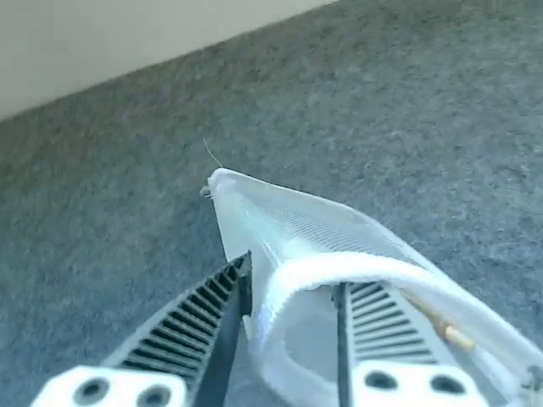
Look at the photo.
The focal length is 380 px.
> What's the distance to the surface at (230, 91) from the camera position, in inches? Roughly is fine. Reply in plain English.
Approximately 16 inches.
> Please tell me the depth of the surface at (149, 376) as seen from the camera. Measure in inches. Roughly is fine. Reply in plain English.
Close to 3 inches.
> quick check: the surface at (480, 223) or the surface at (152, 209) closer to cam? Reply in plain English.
The surface at (480, 223), I think.
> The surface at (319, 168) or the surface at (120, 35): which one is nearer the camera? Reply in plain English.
The surface at (319, 168) is closer to the camera.
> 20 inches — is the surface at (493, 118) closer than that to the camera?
yep
